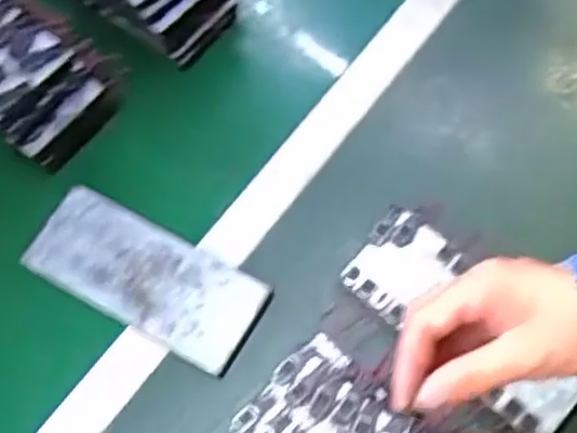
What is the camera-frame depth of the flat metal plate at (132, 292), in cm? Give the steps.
Opposite edges: (47, 219), (248, 335)
Physical size across the line of sight ≈ 19.0 cm
Size in the image = √((248 − 47)² + (335 − 219)²) = 232 px
Focal length ≈ 750 px
Depth = focal length × physical size / size in the image = 750 × 19.0 / 232 = 61.4 cm
